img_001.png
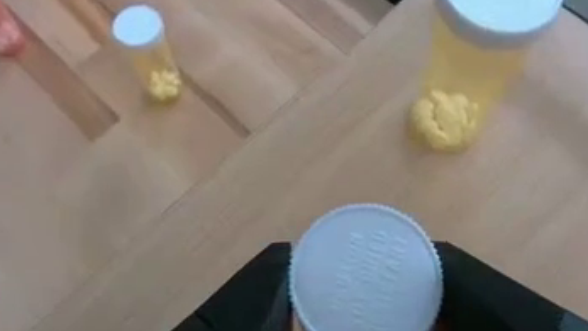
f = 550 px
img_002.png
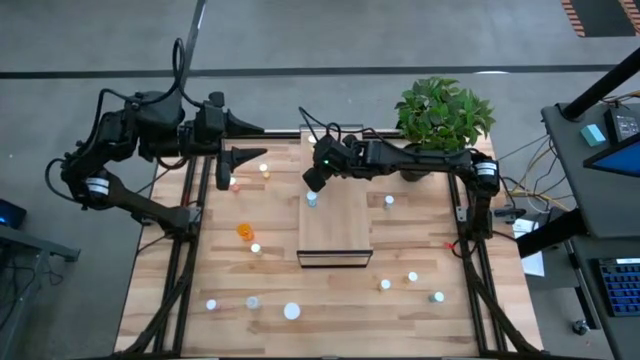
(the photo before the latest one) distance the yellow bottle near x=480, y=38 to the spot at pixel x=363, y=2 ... 272 mm.
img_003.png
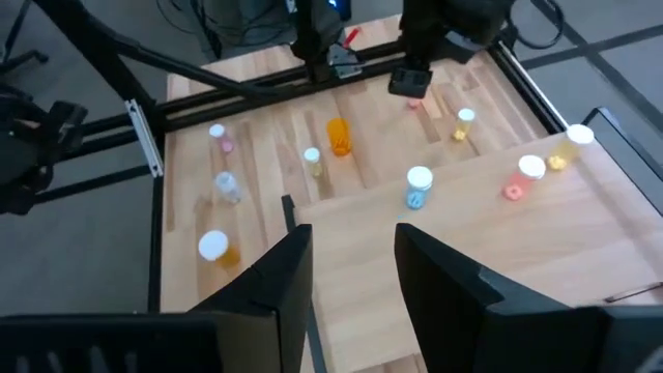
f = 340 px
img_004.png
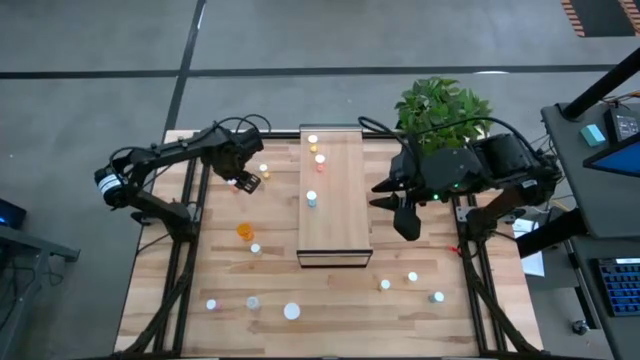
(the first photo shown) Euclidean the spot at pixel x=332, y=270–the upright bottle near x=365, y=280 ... 6 mm.
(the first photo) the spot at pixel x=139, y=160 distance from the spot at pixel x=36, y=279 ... 86 mm.
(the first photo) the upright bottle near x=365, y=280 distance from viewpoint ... 92 mm.
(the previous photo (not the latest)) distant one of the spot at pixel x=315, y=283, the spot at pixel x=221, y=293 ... The spot at pixel x=315, y=283.
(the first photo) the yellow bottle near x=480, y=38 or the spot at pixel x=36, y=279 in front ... The yellow bottle near x=480, y=38.
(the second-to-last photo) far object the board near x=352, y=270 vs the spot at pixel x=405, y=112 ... The spot at pixel x=405, y=112.
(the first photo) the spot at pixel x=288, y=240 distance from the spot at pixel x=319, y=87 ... 52 mm.
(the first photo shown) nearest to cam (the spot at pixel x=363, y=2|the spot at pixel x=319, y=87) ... The spot at pixel x=319, y=87.
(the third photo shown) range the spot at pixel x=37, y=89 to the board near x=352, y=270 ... 2825 mm.
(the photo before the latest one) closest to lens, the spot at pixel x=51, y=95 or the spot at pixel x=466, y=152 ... The spot at pixel x=466, y=152.
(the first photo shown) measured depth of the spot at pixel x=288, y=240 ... 159 mm.
